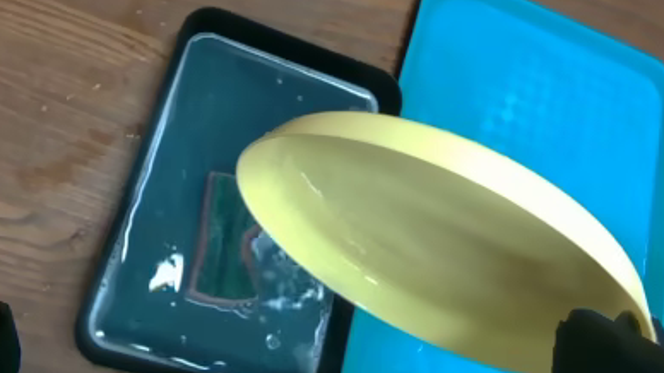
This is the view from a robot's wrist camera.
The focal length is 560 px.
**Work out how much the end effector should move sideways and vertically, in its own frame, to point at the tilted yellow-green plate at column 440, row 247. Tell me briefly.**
Move the gripper 0.073 m right and 0.091 m down.

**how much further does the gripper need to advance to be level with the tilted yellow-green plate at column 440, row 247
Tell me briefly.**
0.143 m.

